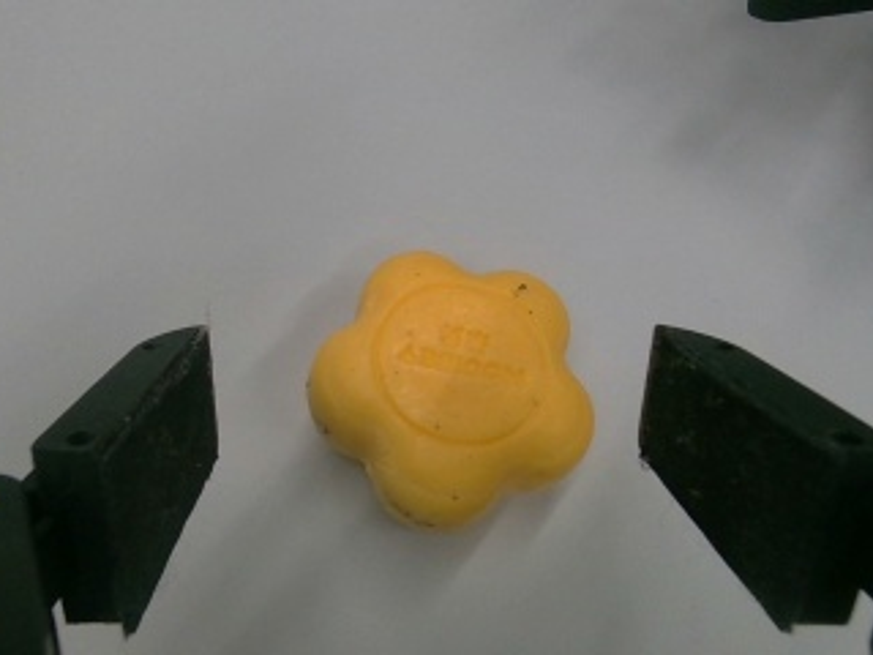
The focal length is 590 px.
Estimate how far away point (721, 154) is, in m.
0.204
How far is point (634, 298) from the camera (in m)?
0.177
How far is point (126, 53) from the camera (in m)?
0.211
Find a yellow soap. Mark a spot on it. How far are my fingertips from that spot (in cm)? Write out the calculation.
Where the fingertips would meet: at (416, 367), depth ~ 11.4 cm
Yellow soap: at (451, 402), depth ~ 12.3 cm
Ahead = object depth - fingertip depth = 12.3 - 11.4 = 0.9 cm
Right of the fingertips ~ 0.8 cm
Down from the fingertips ~ 0.8 cm
Straight-line distance = sqrt(ahead**2 + right**2 + down**2) = sqrt(0.9**2 + 0.8**2 + 0.8**2) = 1.4 cm
